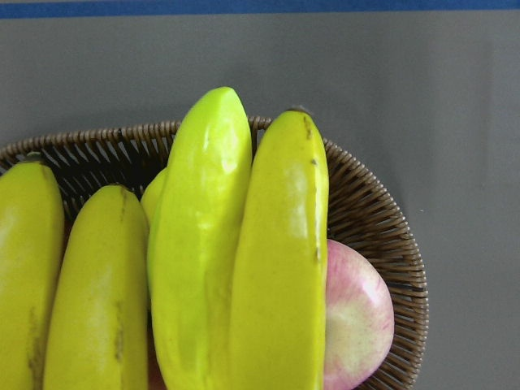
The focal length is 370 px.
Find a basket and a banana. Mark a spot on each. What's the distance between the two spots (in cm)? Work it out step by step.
Basket: pixel (87, 160), depth ≈ 22.8 cm
Banana: pixel (96, 347), depth ≈ 15.2 cm
Difference in the image plane ≈ 9.1 cm
Depth difference = 22.8 - 15.2 = 7.6 cm
Straight-line distance = √(difference in the image plane² + depth difference²) = √(9.1² + 7.6²) = 11.9 cm
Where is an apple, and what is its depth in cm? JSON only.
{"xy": [360, 309], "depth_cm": 18.0}
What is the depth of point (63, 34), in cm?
25.1
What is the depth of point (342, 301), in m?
0.18
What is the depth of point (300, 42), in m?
0.25
